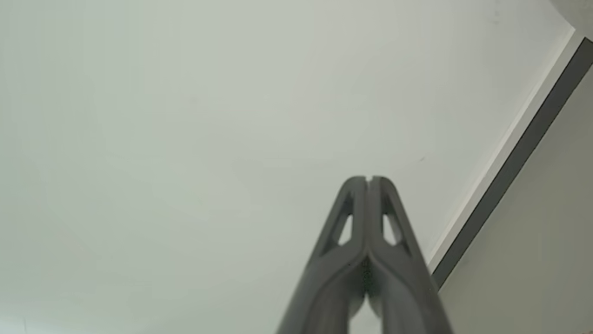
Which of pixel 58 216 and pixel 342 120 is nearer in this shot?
pixel 342 120

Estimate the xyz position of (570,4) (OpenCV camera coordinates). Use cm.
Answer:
(23.3, -14.1, 32.5)

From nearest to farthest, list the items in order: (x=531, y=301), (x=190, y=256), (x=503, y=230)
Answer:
1. (x=531, y=301)
2. (x=503, y=230)
3. (x=190, y=256)

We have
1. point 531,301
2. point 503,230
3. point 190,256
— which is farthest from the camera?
point 190,256

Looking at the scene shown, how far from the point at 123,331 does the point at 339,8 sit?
0.864 m

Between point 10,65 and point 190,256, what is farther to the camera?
point 190,256

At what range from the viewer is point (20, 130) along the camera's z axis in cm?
77.5

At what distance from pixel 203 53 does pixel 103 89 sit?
0.174 m

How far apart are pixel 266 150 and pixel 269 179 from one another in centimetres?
6.1

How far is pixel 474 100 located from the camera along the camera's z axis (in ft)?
2.287

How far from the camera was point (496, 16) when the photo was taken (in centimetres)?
62.1

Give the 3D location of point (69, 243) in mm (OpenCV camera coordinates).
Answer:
(-439, 147, 903)

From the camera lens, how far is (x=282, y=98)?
2.357 feet

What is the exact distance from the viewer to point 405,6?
2.051 ft

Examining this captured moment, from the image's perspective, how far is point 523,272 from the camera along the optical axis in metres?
0.687

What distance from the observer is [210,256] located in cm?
90.7

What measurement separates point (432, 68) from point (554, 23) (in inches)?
8.17

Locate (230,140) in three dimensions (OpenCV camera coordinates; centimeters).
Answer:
(-11.3, -4.7, 76.5)

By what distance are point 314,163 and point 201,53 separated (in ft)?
0.859

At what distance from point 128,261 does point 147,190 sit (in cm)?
18.9

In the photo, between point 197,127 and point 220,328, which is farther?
point 220,328

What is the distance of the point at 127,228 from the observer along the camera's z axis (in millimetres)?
878

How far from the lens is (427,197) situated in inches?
31.86
